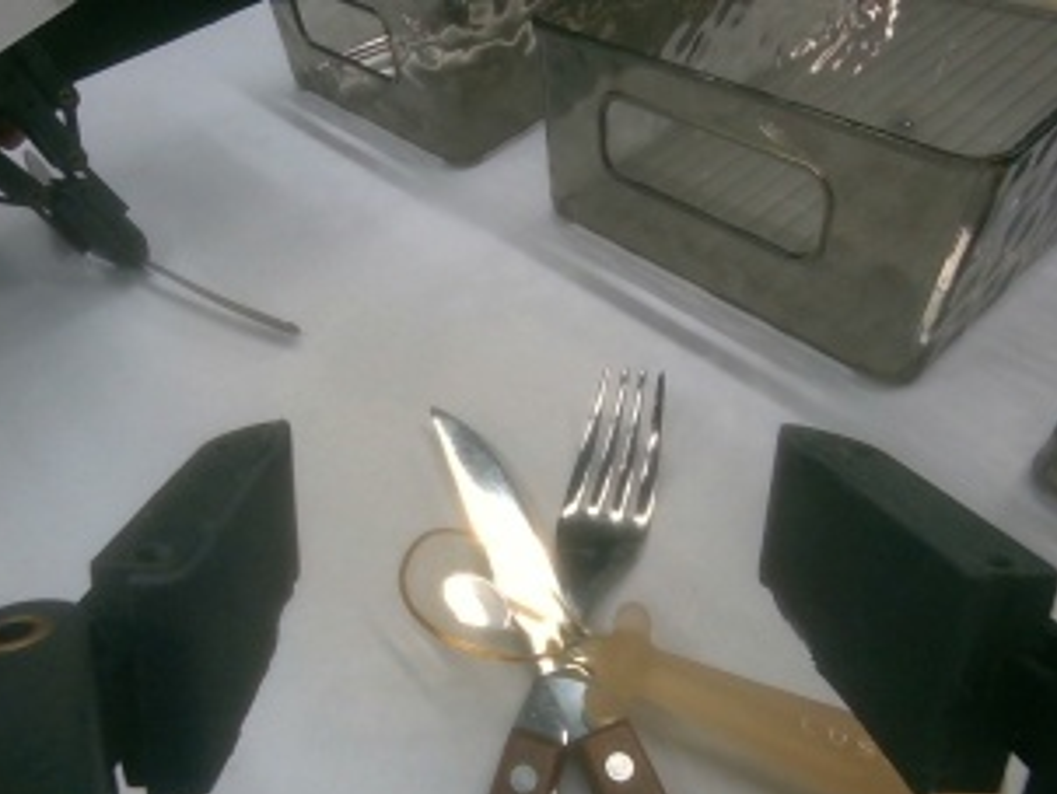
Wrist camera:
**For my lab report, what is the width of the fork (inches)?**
1.0

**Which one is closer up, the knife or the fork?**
knife

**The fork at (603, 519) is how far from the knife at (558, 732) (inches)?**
2.4

